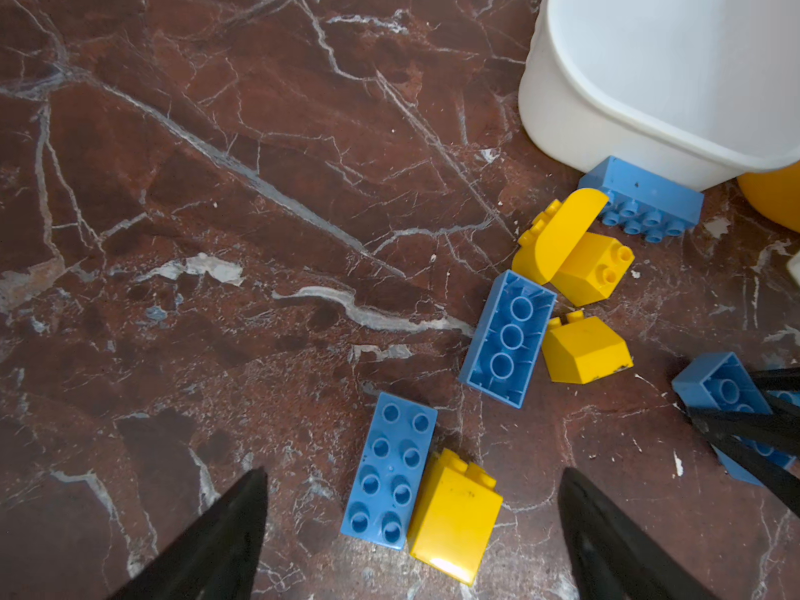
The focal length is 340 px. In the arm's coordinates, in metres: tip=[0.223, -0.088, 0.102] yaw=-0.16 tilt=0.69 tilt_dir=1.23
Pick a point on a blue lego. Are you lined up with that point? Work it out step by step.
Blue lego: pixel (401, 426)
Spot straight below the gripper: (386, 442)
Gap right in the image ~ 0.007 m
Gap up in the image ~ 0.006 m
Image right, in the arm's axes = (cos(yaw), sin(yaw)) = (cos(-0.16), sin(-0.16)) = (0.987, -0.159)
Image up, in the arm's axes = (-sin(yaw), cos(yaw)) = (0.159, 0.987)
Move = gap right * image right + gap up * image up = 0.007 * (0.987, -0.159) + 0.006 * (0.159, 0.987) = (0.008, 0.005) m
Goal = tip + move = (0.223, -0.088) + (0.008, 0.005) = (0.231, -0.083) m
Distance to move = sqrt(0.008**2 + 0.005**2) = 0.009 m
Lined up (within 0.02 m)? 0.009 < 0.02, so yes
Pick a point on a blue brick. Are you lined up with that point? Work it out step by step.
Blue brick: pixel (508, 338)
Spot straight below the gripper: (386, 442)
Gap right in the image ~ 0.069 m
Gap up in the image ~ 0.049 m
Image right, in the arm's axes = (cos(yaw), sin(yaw)) = (cos(-0.16), sin(-0.16)) = (0.987, -0.159)
Image up, in the arm's axes = (-sin(yaw), cos(yaw)) = (0.159, 0.987)
Move = gap right * image right + gap up * image up = 0.069 * (0.987, -0.159) + 0.049 * (0.159, 0.987) = (0.076, 0.037) m
Goal = tip + move = (0.223, -0.088) + (0.076, 0.037) = (0.299, -0.051) m
Distance to move = sqrt(0.076**2 + 0.037**2) = 0.085 m
Lined up (within 0.02 m)? 0.085 >= 0.02, so no
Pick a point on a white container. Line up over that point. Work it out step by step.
White container: pixel (685, 88)
Spot straight below the gripper: (386, 442)
Gap right in the image ~ 0.225 m
Gap up in the image ~ 0.228 m
Image right, in the arm's axes = (cos(yaw), sin(yaw)) = (cos(-0.16), sin(-0.16)) = (0.987, -0.159)
Image up, in the arm's axes = (-sin(yaw), cos(yaw)) = (0.159, 0.987)
Move = gap right * image right + gap up * image up = 0.225 * (0.987, -0.159) + 0.228 * (0.159, 0.987) = (0.258, 0.189) m
Goal = tip + move = (0.223, -0.088) + (0.258, 0.189) = (0.481, 0.101) m
Distance to move = sqrt(0.258**2 + 0.189**2) = 0.320 m
Lined up to begin with (within 0.02 m)? 0.320 >= 0.02, so no
